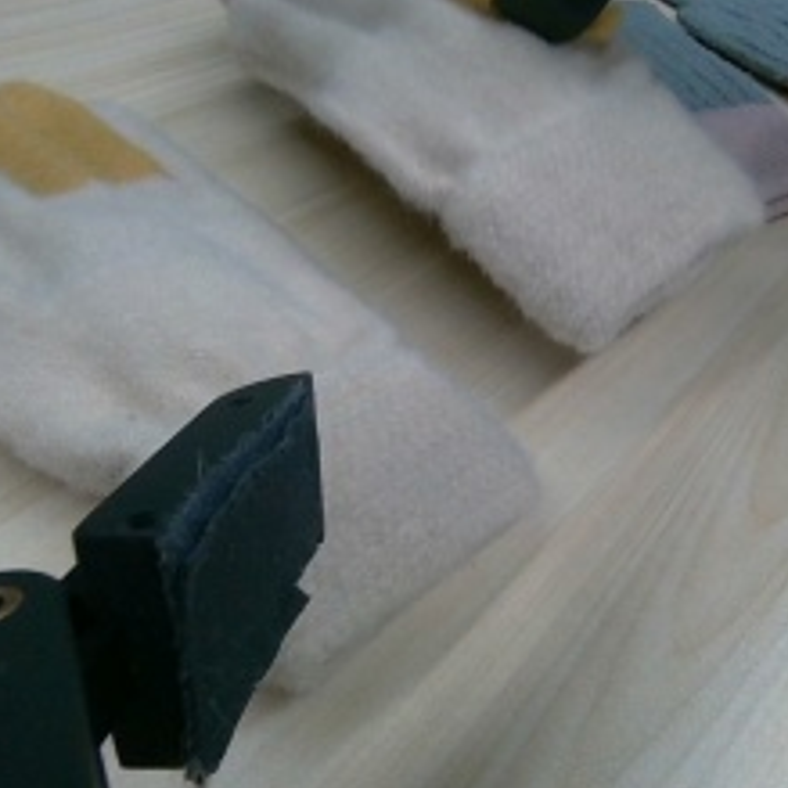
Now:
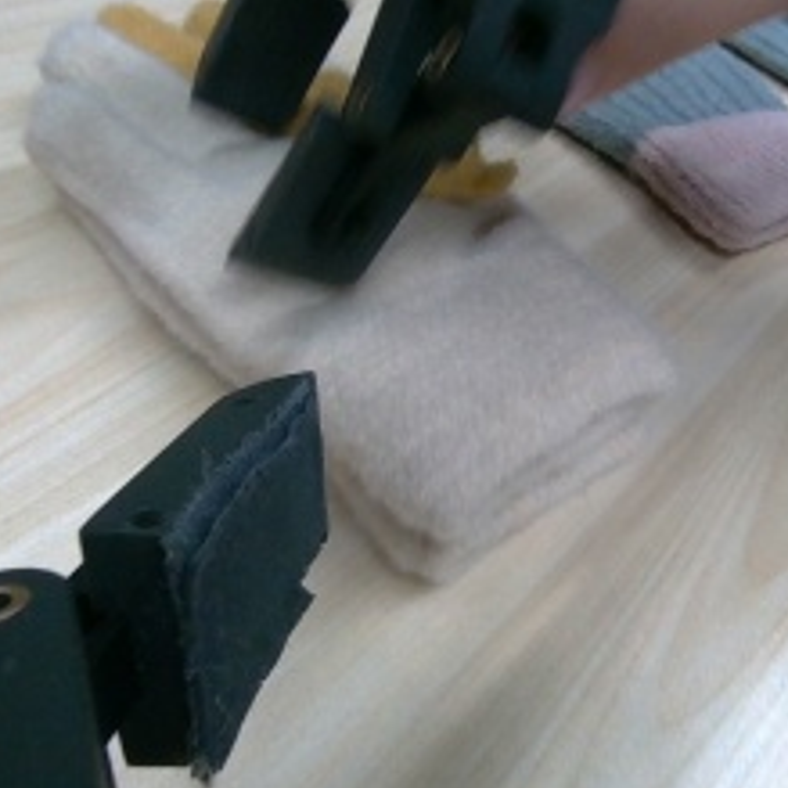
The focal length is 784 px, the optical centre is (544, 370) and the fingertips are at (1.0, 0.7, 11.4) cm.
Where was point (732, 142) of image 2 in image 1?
[721, 132]
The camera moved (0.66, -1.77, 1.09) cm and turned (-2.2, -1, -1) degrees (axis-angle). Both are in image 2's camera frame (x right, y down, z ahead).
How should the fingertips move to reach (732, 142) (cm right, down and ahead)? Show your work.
Same point in image 1: (721, 132)
Lens distortion: small
Without the rotation = (721, 132) rotated by (2.2, 1, 1) degrees = (742, 101)
Parallax in y = 101 - 142 = -41 px
Pixels from centre = 101 - 370 = -269 px
Depth = (focal length × move down - pixels from centre × move ahead) / parallax = (784 × (-1.77) - (-269) × 1.09) / (-41) = (-1387.68 - (-293.21)) / (-41) = -1094.47 / (-41) = 26.7 cm
Right of the camera = (x - centre x) × depth / focal length = (732 - 544) × 26.7 / 784 = 6.4 cm
Down from the camera = (y - centre y) × depth / focal length = (142 - 370) × 26.7 / 784 = -7.8 cm
From the fingertips = (right, down, depth) - fingertips = (6.4, -7.8, 26.7) - (1.0, 0.7, 11.4) = (5.4, -8.5, 15.3) cm
Between the fingers? no
